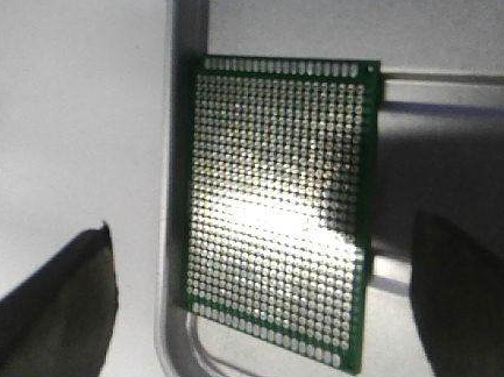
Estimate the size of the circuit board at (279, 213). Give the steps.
Actual size ≈ 7.9 cm
Edges: (272, 342), (288, 59)
Size in the image = √((288 - 272)² + (342 - 59)²) = 283 px
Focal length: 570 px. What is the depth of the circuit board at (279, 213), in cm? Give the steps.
Distance = focal length · actual size / size in the image = 570 · 7.9 / 283 = 15.9 cm
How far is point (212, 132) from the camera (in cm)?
17.2
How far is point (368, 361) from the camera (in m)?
0.145
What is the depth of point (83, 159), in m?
0.213
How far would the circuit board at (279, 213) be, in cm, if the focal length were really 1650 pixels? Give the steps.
Distance = focal length · actual size / size in the image = 1650 · 7.9 / 283 = 46.1 cm
